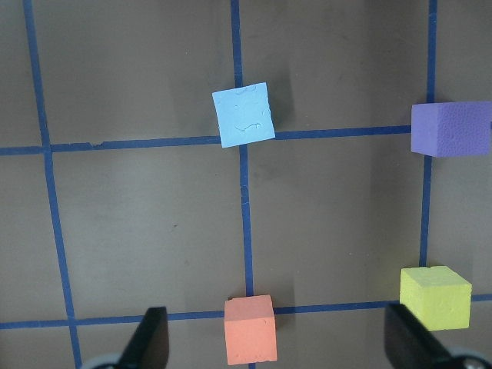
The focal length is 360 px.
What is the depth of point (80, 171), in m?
0.451
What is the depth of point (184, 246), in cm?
47.2
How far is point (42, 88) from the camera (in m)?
0.432
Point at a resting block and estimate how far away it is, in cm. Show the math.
Location: (434, 292)
Edge pixels: (435, 267), (435, 330)
Apparent size = 330 - 267 = 63 px
Actual size ≈ 8.1 cm
Distance = focal length × actual size / apparent size = 360 × 8.1 / 63 = 46.3 cm
